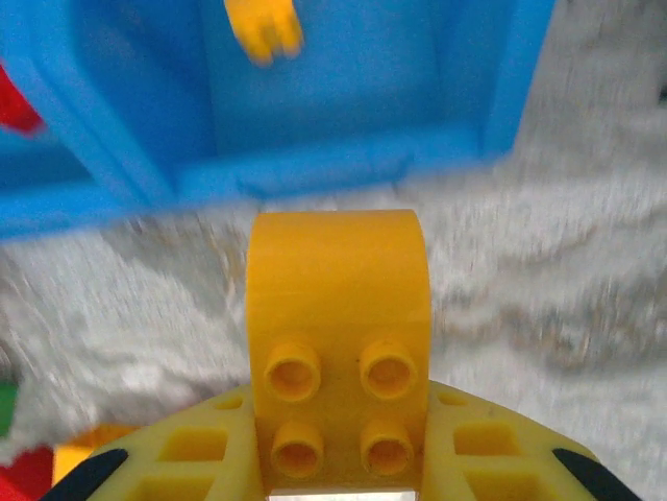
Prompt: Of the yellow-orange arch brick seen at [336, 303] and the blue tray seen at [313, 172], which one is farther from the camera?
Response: The blue tray.

